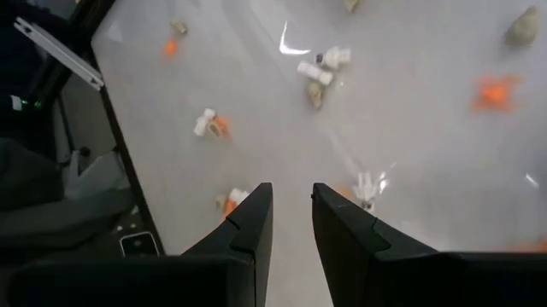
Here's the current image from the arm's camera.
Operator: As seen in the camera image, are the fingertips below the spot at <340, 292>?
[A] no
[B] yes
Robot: A
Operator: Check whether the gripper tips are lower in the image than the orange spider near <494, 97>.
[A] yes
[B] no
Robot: A
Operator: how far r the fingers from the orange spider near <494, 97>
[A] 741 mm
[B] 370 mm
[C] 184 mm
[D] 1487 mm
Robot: C
